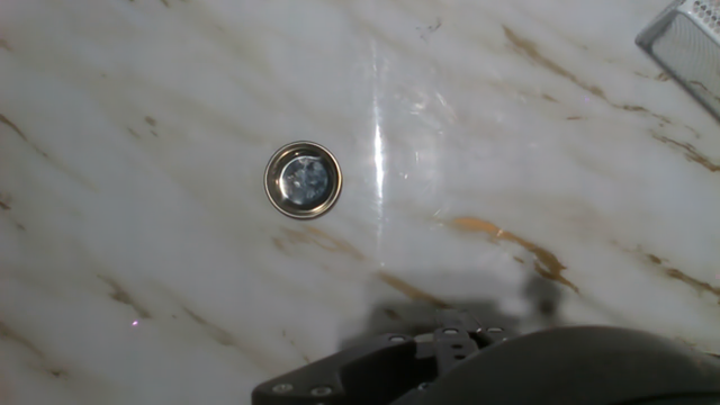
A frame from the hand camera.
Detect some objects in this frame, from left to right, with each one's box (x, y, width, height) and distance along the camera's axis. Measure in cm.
small round metal bowl: [264, 142, 78, 77]; 40.9 cm
metal grater: [636, 0, 84, 120]; 37.9 cm

